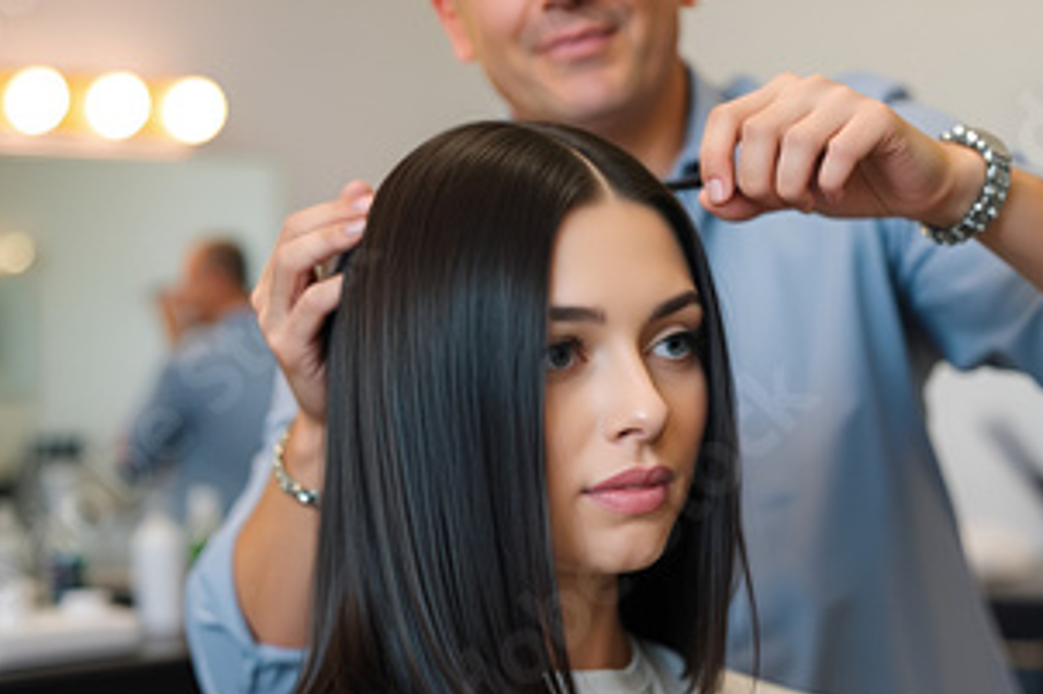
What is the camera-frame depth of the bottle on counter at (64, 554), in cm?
290.8
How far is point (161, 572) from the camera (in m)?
2.82
